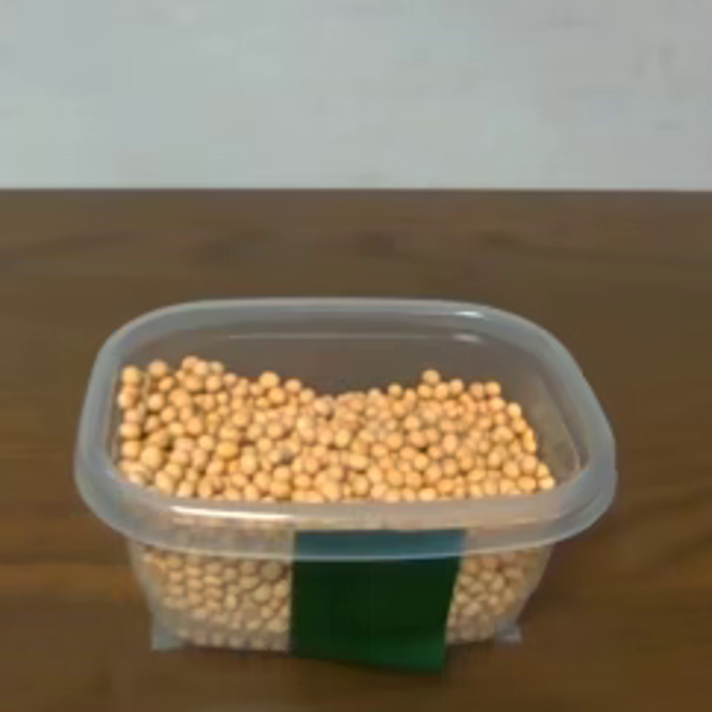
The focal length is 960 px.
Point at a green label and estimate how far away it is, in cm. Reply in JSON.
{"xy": [369, 604], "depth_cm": 27.2}
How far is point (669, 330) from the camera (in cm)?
48.6
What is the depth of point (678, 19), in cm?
59.1
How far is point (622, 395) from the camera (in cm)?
43.4
